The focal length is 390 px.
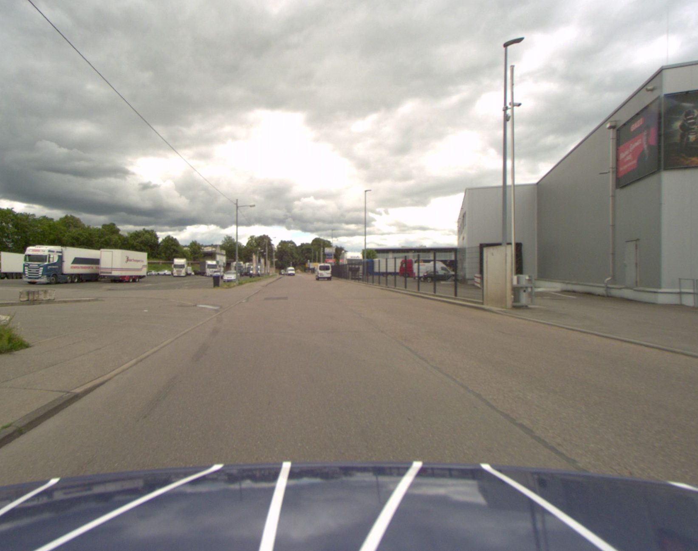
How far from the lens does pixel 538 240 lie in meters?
39.4

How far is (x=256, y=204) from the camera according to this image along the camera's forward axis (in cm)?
3557

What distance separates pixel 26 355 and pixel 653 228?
22.4m

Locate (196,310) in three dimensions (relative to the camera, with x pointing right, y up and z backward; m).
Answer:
(-6.31, -1.44, -14.92)

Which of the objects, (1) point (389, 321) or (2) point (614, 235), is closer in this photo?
(1) point (389, 321)

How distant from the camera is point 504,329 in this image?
10.7 m

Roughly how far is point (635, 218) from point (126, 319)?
22.2 meters

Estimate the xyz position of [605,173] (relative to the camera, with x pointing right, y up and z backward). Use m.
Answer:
(12.90, 5.32, -22.45)

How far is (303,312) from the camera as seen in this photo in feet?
47.2

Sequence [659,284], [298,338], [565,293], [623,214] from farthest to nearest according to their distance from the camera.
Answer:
1. [565,293]
2. [623,214]
3. [659,284]
4. [298,338]

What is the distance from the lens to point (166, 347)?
796 cm

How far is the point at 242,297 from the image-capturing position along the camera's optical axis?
2196cm

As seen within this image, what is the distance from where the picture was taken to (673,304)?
57.4ft

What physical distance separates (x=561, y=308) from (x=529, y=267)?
25.4m

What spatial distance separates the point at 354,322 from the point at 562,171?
2662cm

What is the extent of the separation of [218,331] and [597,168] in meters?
23.8

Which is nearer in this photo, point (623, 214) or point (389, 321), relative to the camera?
point (389, 321)

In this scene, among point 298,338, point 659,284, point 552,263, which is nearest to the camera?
point 298,338

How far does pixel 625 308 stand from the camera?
1683 cm

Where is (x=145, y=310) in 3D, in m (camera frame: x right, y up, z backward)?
(-8.10, -1.39, -14.12)

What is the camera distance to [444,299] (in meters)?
18.6

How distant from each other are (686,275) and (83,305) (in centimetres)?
2488

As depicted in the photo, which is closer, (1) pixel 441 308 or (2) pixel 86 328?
(2) pixel 86 328
